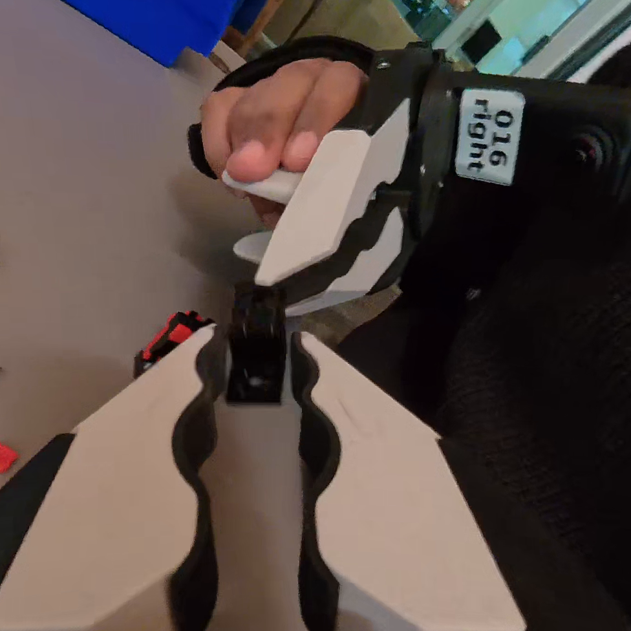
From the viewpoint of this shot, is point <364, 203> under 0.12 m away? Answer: no
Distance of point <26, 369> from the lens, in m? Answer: 0.184 m
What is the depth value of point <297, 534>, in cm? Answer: 22.9 cm
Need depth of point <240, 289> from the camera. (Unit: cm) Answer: 16.0 cm
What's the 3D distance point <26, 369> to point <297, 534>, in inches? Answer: 5.4 in
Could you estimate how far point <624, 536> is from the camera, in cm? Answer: 19.6 cm
